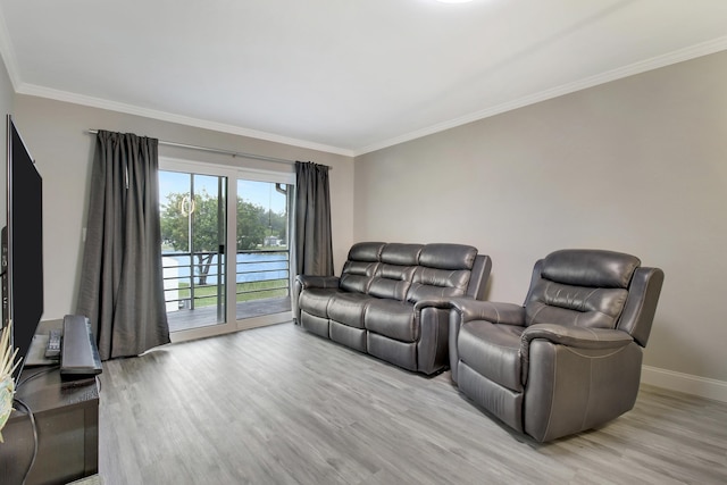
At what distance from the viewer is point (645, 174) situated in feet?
8.39

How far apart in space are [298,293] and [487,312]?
2.41 metres

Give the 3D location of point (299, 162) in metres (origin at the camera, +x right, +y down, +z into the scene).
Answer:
(-0.87, -1.08, 4.48)

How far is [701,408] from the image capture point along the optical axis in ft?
7.29

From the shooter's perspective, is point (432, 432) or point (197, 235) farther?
point (197, 235)

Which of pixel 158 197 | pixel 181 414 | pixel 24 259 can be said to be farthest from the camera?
pixel 158 197

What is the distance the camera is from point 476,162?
3580mm

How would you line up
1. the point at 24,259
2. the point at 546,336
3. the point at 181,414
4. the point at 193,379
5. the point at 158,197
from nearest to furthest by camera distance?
the point at 24,259
the point at 546,336
the point at 181,414
the point at 193,379
the point at 158,197

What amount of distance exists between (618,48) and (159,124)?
13.5 ft

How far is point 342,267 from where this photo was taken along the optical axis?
5.01 metres

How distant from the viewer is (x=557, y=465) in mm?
1695

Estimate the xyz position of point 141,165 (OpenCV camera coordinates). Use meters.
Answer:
(-2.20, -0.77, 3.27)

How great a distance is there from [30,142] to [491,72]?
393 centimetres

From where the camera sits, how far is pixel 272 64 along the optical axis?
2.51 meters

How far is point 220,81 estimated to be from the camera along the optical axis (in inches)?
109

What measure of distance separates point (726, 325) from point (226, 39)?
12.9ft

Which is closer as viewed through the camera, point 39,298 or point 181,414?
point 39,298

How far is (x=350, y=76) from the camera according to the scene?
270 centimetres

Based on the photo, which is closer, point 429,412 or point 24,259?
point 24,259

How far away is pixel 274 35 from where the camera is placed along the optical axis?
2.15 meters

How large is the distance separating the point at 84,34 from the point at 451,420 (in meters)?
3.45

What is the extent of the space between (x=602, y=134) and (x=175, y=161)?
413 cm

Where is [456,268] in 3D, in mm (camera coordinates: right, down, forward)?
(942, 266, 3354)
